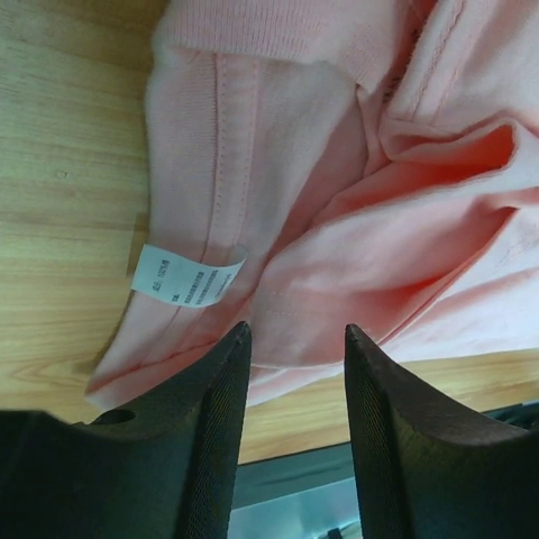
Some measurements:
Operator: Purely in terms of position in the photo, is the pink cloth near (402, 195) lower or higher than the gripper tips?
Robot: Higher
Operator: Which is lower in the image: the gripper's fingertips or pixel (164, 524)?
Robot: Pixel (164, 524)
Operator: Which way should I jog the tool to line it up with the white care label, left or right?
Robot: Left
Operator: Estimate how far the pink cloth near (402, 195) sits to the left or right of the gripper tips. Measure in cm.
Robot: Right: 3.0 centimeters
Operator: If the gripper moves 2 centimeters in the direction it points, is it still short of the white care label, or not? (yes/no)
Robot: No
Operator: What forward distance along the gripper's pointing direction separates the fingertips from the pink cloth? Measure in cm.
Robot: 1.6 centimeters
